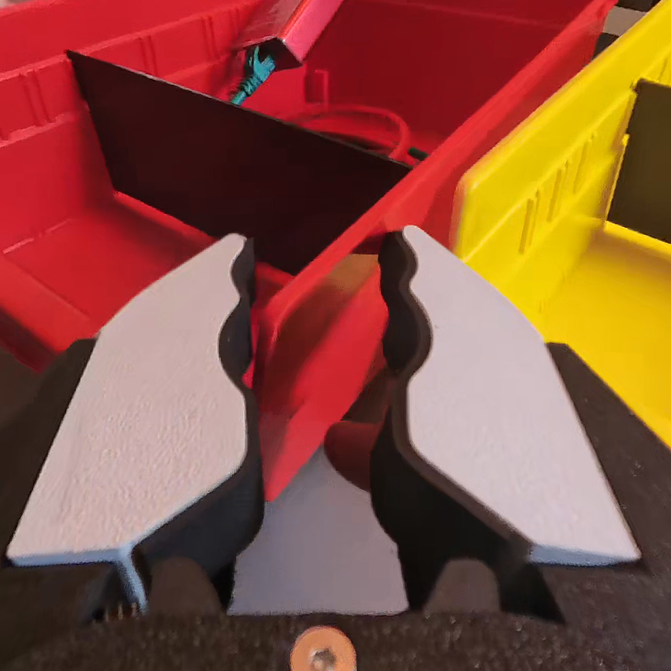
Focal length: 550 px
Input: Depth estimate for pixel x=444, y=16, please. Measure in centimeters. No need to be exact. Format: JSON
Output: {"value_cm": 29}
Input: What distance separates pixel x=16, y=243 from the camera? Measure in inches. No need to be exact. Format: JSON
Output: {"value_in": 10}
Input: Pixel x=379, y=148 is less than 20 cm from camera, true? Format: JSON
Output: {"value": false}
